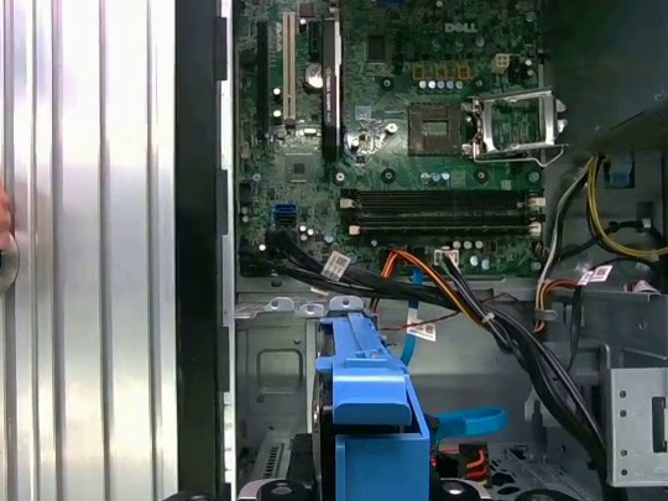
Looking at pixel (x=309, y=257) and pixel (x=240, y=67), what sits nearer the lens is pixel (x=309, y=257).
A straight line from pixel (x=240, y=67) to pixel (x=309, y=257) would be 7.0 in long.
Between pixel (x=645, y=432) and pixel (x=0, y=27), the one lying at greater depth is pixel (x=0, y=27).
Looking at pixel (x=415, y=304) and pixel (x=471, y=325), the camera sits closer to pixel (x=415, y=304).
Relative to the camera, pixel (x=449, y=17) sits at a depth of 16.0 in.
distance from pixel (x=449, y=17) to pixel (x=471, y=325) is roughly 10.0 in
